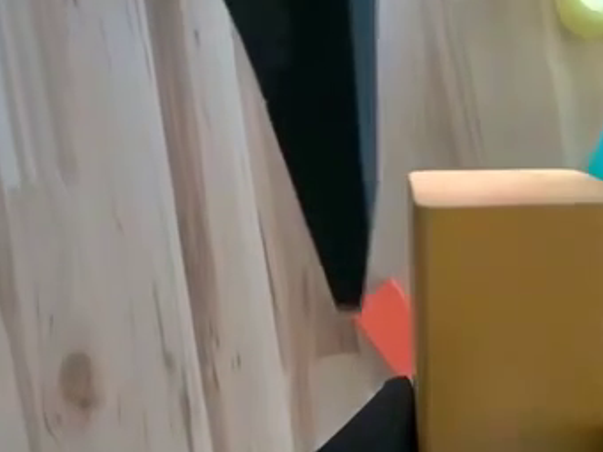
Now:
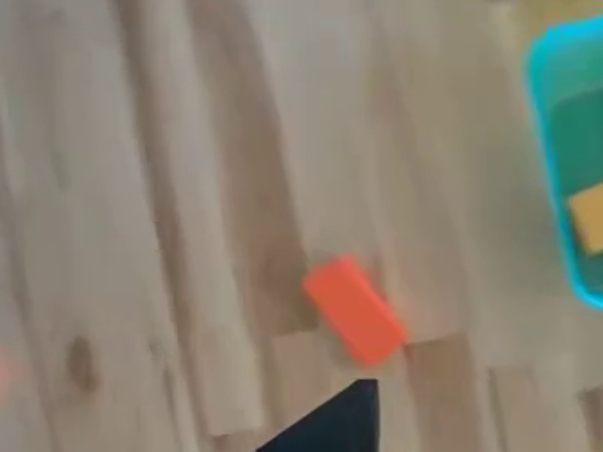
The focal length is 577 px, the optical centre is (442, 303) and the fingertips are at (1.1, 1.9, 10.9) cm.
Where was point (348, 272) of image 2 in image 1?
[395, 292]
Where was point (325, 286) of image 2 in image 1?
[369, 307]
